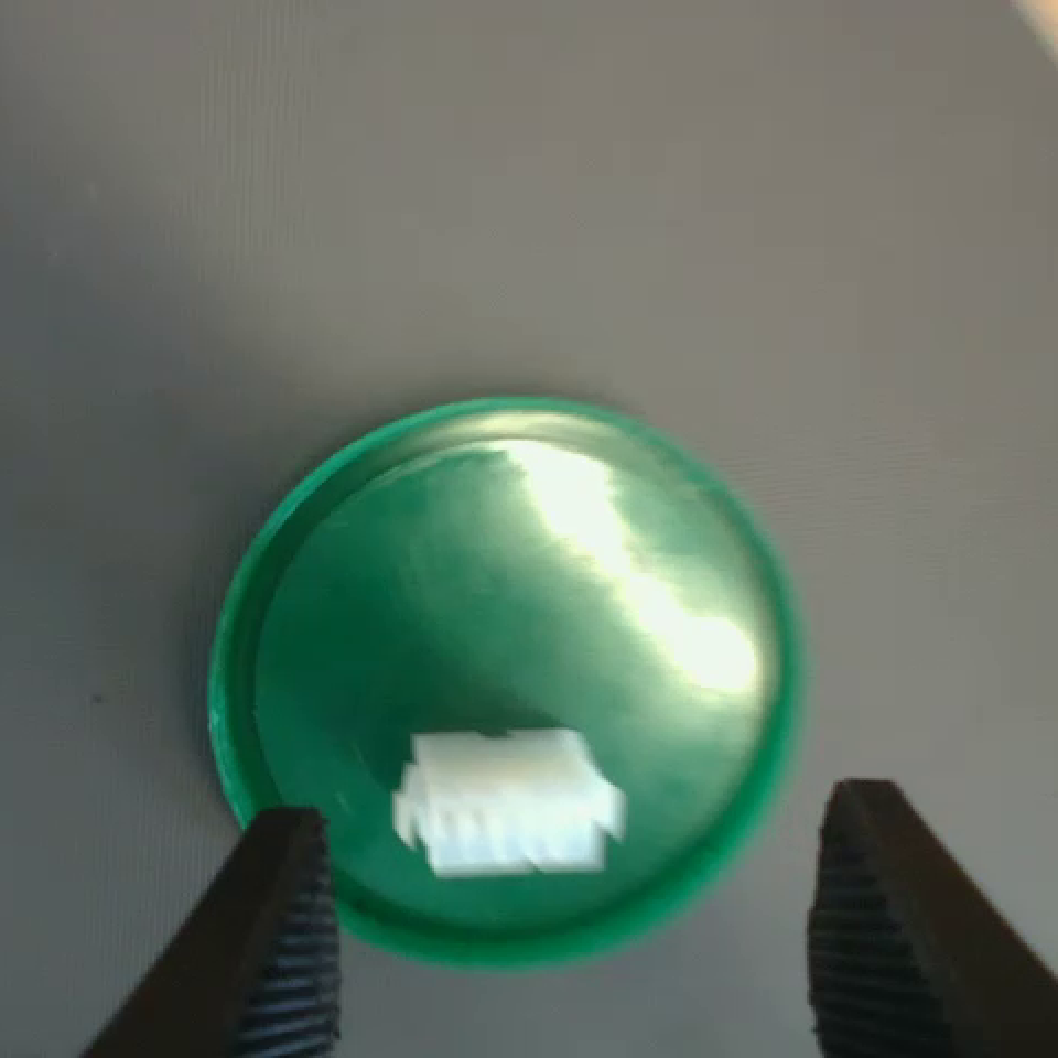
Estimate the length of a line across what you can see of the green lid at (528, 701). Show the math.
True size ≈ 8.9 cm
Edges: (308, 476), (704, 881)
Apparent size = √((704 - 308)² + (881 - 476)²) = 566 px
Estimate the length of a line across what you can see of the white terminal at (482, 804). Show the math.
True size ≈ 3.6 cm
Edges: (392, 808), (623, 798)
Apparent size = √((623 - 392)² + (808 - 798)²) = 231 px
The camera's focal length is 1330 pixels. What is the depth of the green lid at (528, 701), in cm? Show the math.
Distance from the camera = focal length · true size / apparent size = 1330 · 8.9 / 566 = 20.9 cm
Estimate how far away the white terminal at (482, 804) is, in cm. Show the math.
Distance from the camera = focal length · true size / apparent size = 1330 · 3.6 / 231 = 20.7 cm
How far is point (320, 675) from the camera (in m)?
0.201
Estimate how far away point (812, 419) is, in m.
0.202
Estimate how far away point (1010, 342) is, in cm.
20.3
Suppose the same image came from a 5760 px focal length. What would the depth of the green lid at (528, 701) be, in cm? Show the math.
Distance from the camera = focal length · true size / apparent size = 5760 · 8.9 / 566 = 90.6 cm
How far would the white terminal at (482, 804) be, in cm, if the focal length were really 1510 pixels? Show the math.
Distance from the camera = focal length · true size / apparent size = 1510 · 3.6 / 231 = 23.5 cm
